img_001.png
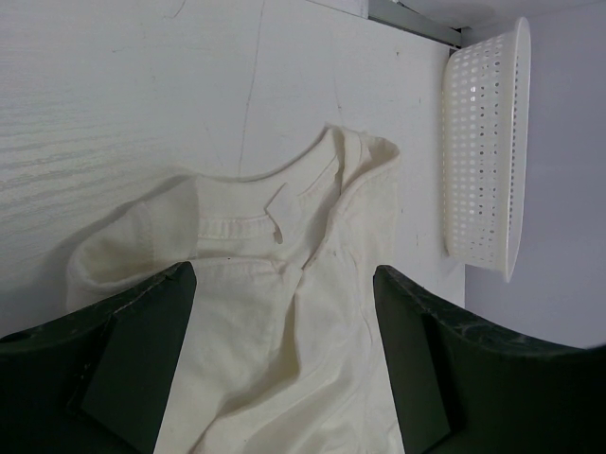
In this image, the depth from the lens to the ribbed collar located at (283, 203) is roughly 209 mm.
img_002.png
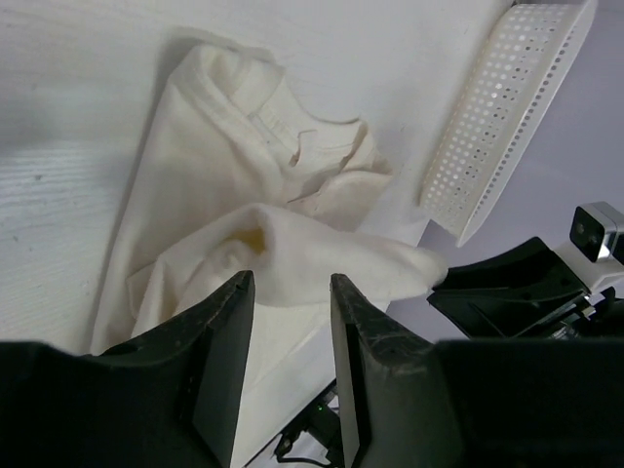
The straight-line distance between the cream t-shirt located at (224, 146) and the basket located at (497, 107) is 412 mm.
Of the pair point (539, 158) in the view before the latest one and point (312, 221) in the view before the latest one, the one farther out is point (539, 158) in the view before the latest one.
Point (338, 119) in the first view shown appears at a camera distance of 267 mm.
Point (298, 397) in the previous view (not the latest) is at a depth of 225 mm.
